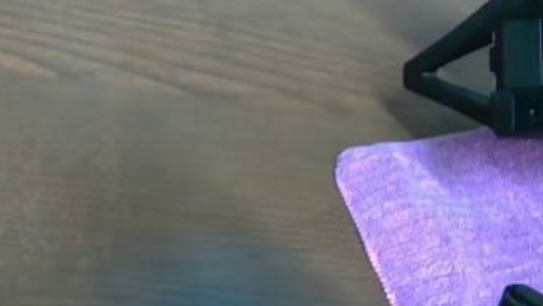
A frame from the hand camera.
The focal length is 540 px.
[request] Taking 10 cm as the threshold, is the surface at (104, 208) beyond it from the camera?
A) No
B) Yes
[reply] B)
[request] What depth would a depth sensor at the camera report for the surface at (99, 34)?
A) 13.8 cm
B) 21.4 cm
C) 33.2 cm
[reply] C)
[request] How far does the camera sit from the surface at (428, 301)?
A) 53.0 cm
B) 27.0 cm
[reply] B)
